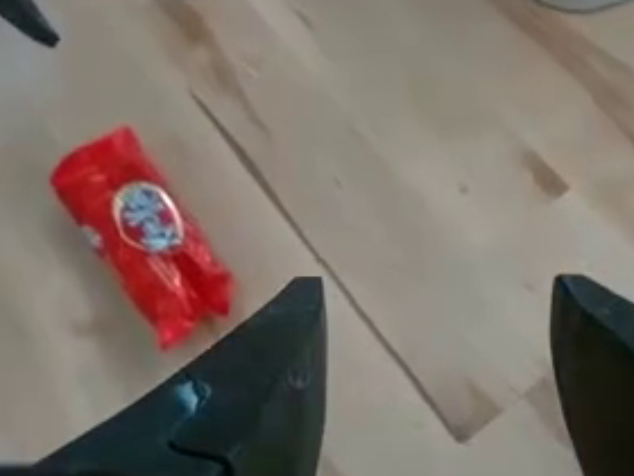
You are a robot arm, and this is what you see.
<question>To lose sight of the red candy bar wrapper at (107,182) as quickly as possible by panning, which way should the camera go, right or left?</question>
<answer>right</answer>
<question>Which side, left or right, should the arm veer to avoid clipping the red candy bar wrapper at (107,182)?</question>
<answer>right</answer>
